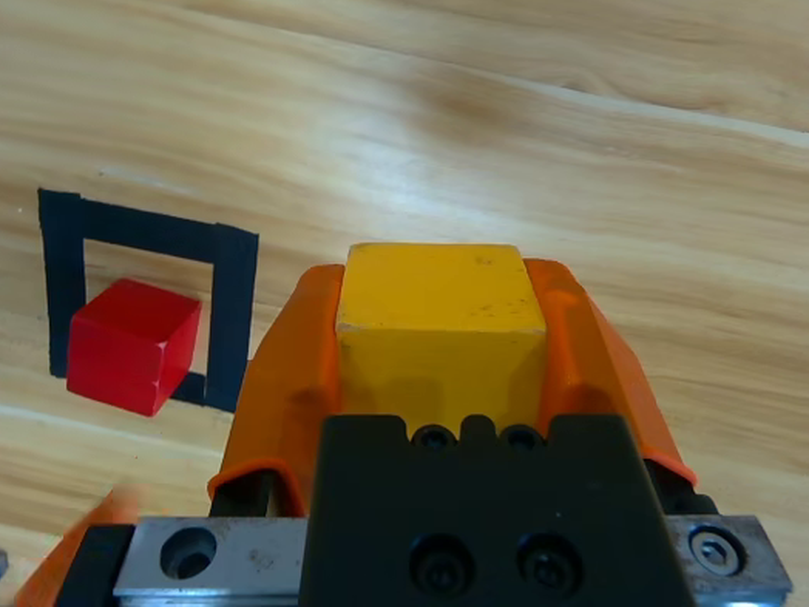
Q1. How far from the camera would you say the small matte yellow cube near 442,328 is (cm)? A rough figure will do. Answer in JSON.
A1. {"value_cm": 11}

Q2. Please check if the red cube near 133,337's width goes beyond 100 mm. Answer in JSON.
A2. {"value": false}

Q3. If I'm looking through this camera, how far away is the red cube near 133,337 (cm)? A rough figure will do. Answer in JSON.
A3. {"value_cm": 25}

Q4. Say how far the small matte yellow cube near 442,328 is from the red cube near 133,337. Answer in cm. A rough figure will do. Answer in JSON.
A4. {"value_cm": 18}

